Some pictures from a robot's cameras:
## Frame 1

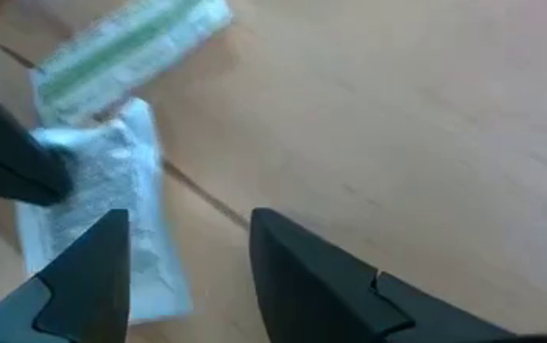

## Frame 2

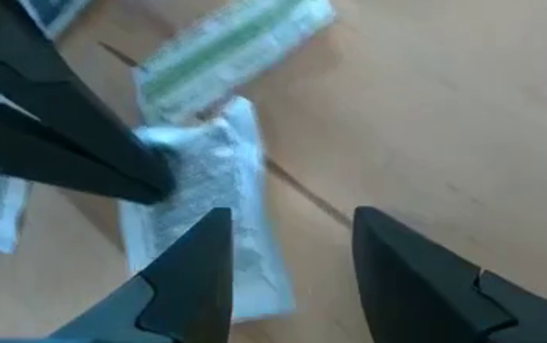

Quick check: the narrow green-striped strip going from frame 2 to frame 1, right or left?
left

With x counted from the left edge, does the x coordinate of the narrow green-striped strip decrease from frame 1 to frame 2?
no

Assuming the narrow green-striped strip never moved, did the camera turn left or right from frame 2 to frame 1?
right

